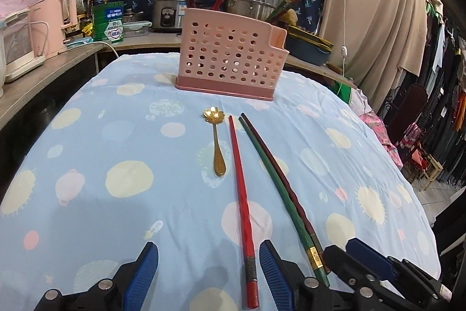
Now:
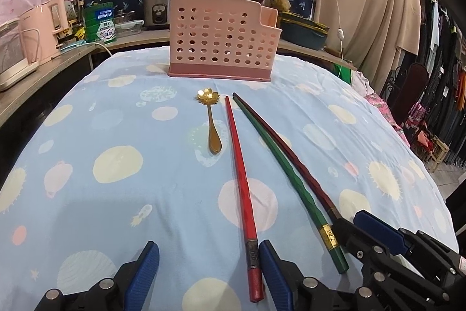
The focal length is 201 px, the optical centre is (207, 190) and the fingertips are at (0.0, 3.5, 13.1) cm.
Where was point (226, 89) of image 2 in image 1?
[231, 108]
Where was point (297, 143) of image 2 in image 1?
[293, 167]
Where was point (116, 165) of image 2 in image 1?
[129, 180]
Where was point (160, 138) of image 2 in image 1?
[169, 156]
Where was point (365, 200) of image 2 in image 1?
[351, 225]
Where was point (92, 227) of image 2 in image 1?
[107, 238]
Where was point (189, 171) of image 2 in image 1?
[196, 191]
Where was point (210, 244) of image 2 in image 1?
[214, 259]
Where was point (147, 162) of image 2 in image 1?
[158, 179]
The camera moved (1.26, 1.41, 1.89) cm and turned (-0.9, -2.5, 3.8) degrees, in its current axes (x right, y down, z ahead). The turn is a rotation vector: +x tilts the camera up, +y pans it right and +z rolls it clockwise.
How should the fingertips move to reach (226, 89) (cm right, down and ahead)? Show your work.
In image 1: (231, 108)
Lens distortion: too large to triangulate
Depth ≈ 26.2 cm
Right of the camera ≈ 2.7 cm
Down from the camera ≈ -14.6 cm
Offset = (right, down, depth) - fingertips = (2.7, -14.6, 26.2) - (0.0, 3.5, 13.1) = (2.7, -18.1, 13.1) cm
Between the fingers? no
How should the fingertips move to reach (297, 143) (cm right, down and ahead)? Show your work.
In image 1: (293, 167)
Lens distortion: too large to triangulate
Depth ≈ 19.7 cm
Right of the camera ≈ 9.7 cm
Down from the camera ≈ -5.1 cm
Offset = (right, down, depth) - fingertips = (9.7, -5.1, 19.7) - (0.0, 3.5, 13.1) = (9.7, -8.6, 6.6) cm
Between the fingers? no
